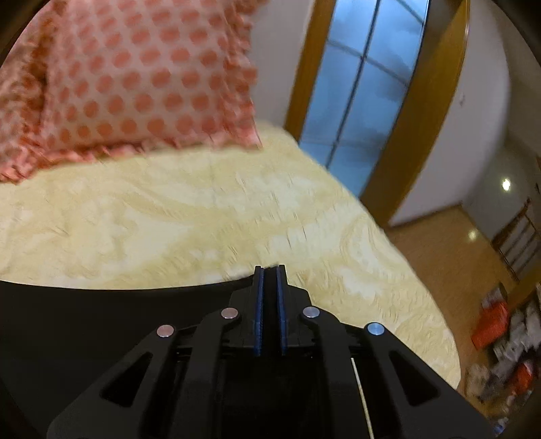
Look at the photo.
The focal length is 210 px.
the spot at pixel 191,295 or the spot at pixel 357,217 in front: the spot at pixel 191,295
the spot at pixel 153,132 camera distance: 25 centimetres
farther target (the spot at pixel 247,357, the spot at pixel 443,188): the spot at pixel 443,188
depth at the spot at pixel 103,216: 15 centimetres
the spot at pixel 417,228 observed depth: 160 centimetres
